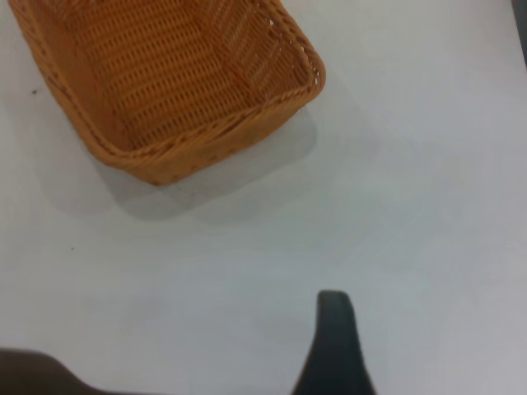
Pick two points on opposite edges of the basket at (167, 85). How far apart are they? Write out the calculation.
Physical size ≈ 20.7 cm
Opposite edges: (52, 92), (319, 92)
Apparent size = 319 - 52 = 267 px
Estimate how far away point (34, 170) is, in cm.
45.3
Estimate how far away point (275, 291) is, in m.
0.419
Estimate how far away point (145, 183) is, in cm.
45.5
